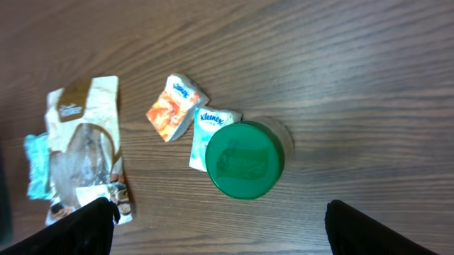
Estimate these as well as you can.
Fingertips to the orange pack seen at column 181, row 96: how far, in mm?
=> Estimated at 195 mm.
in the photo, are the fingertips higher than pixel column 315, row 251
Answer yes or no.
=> Yes.
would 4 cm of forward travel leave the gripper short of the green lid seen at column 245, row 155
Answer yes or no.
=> Yes.
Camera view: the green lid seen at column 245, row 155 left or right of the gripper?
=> The green lid seen at column 245, row 155? right.
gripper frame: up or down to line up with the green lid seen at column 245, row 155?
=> The gripper should go down.
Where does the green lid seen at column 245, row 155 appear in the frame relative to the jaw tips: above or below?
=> The green lid seen at column 245, row 155 appears above the jaw tips in the frame.
